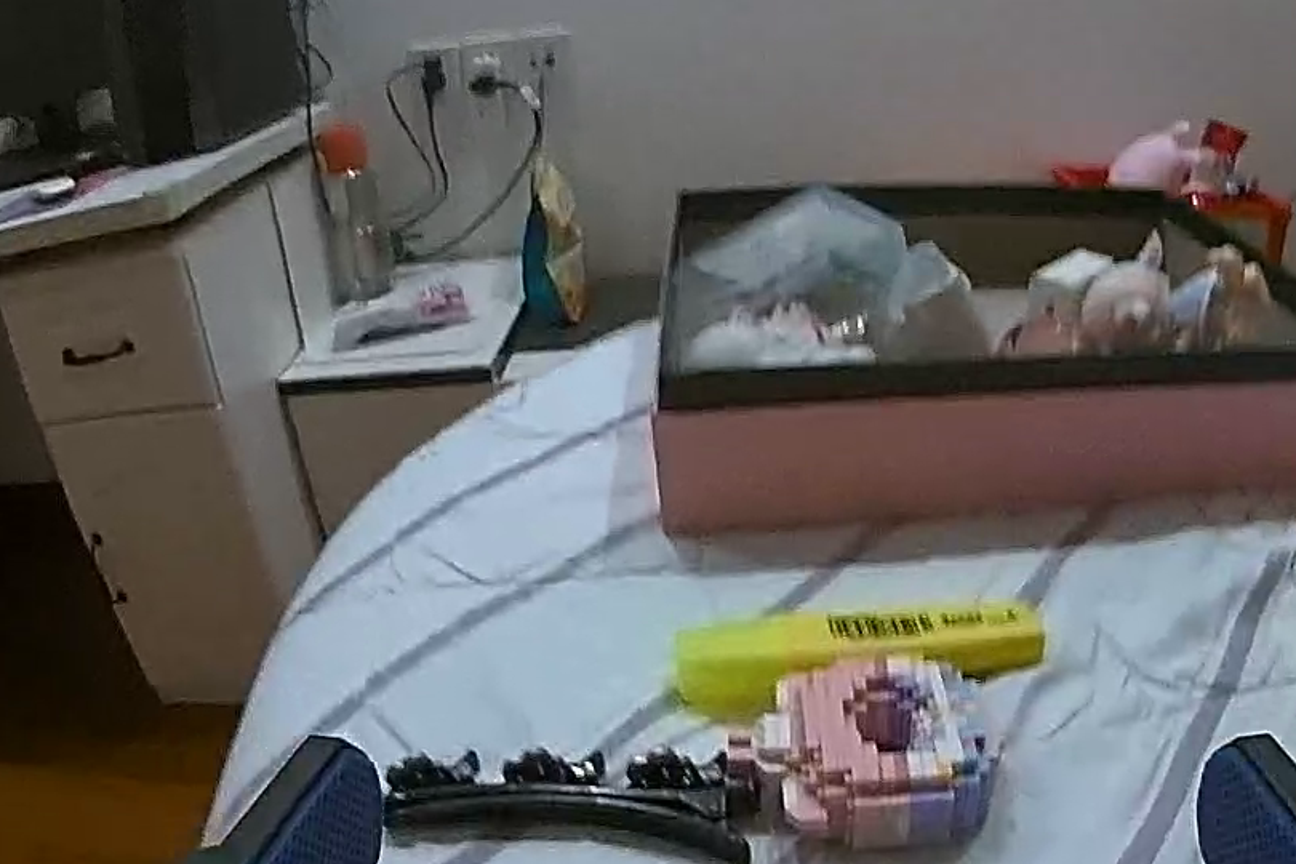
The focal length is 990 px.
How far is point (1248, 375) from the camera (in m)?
0.326
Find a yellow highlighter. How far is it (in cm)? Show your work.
Location: (728, 664)
Edge pixels: (673, 678), (1043, 630)
Apparent span = √((1043 − 673)² + (678 − 630)²) = 373 px
Actual span ≈ 10.4 cm
Depth = focal length × actual span ÷ apparent span = 990 × 10.4 ÷ 373 = 27.6 cm
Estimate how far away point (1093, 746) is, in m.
0.240
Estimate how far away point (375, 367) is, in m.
1.168
